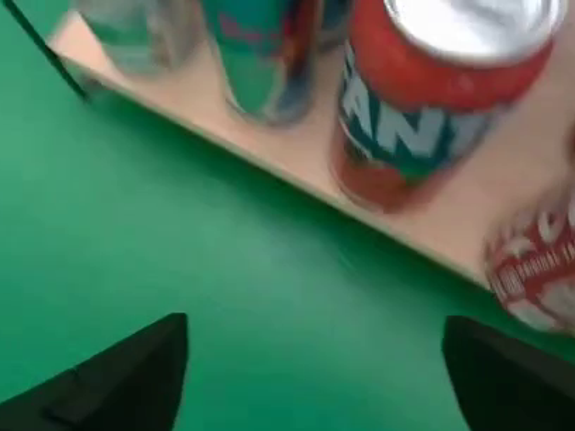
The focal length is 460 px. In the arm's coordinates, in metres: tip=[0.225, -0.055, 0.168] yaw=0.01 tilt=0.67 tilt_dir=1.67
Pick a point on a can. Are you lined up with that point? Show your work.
Can: at (447, 57)
Going straight down, the gripper lands at: (315, 373)
Error right in the picture ≈ 0.038 m
Error up in the picture ≈ 0.078 m
Picture right, in the arm's axes = (cos(yaw), sin(yaw)) = (cos(0.01), sin(0.01)) = (1.000, 0.010)
Picture up, in the arm's axes = (-sin(yaw), cos(yaw)) = (-0.010, 1.000)
Move = error right × picture right + error up × picture up = 0.038 × (1.000, 0.010) + 0.078 × (-0.010, 1.000) = (0.037, 0.078) m
Target = tip + move = (0.225, -0.055) + (0.037, 0.078) = (0.262, 0.023) m
Distance to move = √(0.037² + 0.078²) = 0.086 m
Lined up (within 0.02 m)? 0.086 ≥ 0.02, so no
